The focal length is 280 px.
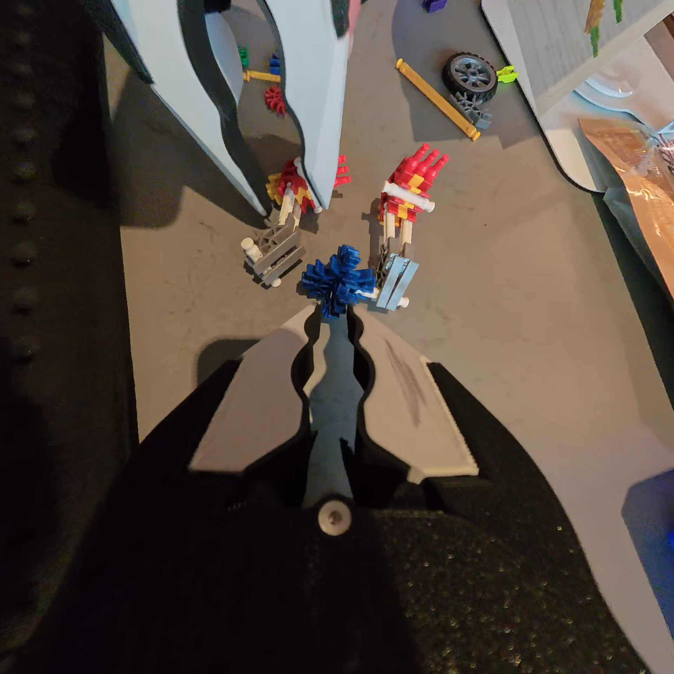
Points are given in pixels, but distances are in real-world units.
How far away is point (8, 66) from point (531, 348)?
0.329 meters

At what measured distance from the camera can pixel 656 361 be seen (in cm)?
18.7

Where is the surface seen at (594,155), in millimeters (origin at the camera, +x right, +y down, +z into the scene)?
(204, -143, 224)

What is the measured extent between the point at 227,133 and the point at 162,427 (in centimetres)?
12.0

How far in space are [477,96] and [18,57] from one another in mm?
289

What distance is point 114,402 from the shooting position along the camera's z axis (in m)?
0.125

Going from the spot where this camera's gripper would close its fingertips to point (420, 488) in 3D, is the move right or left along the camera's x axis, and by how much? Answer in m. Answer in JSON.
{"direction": "right", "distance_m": 0.017}

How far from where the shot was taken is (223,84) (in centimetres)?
11.7

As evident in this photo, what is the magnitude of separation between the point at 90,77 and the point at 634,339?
376mm

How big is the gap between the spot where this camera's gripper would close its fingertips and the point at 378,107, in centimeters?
16.9

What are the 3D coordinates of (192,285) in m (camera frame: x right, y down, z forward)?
(-0.080, -0.028, 0.156)

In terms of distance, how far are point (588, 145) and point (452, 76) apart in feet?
0.400

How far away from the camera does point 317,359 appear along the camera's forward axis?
156 millimetres

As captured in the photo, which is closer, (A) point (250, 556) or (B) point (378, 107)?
(A) point (250, 556)

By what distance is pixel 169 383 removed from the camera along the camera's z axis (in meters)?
0.142

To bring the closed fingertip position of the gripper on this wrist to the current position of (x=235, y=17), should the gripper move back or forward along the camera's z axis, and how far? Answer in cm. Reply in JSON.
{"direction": "forward", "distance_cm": 6.0}

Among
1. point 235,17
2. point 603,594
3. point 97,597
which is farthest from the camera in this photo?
point 235,17

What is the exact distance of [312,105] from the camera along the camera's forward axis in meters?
0.107

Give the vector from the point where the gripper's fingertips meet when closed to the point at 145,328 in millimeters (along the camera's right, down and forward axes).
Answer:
(-100, 11, -6)

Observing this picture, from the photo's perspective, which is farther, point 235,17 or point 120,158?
point 235,17

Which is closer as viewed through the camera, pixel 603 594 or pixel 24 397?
pixel 24 397

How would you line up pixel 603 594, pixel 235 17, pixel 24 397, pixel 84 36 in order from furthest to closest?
pixel 235 17, pixel 84 36, pixel 603 594, pixel 24 397

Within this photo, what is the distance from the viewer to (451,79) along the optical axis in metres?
0.220

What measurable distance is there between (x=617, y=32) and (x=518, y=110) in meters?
0.081

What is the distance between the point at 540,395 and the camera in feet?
0.555

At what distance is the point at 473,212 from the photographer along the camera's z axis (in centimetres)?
19.8

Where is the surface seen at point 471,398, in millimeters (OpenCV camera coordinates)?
(39, 18, 82)
